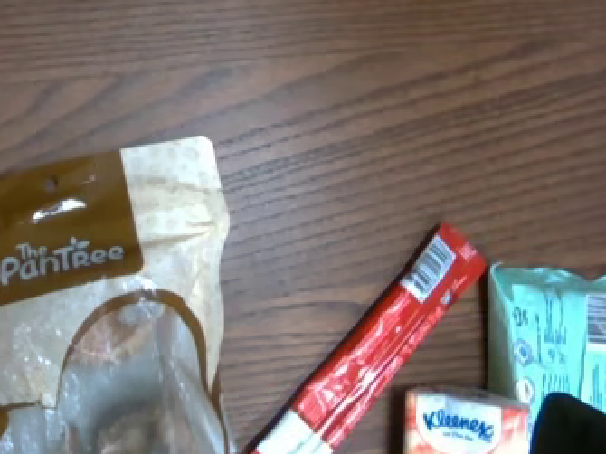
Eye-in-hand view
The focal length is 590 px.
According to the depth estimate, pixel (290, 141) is thirty centimetres from the camera.
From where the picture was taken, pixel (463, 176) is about thirty-three centimetres away.
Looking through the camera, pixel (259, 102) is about thirty centimetres away.
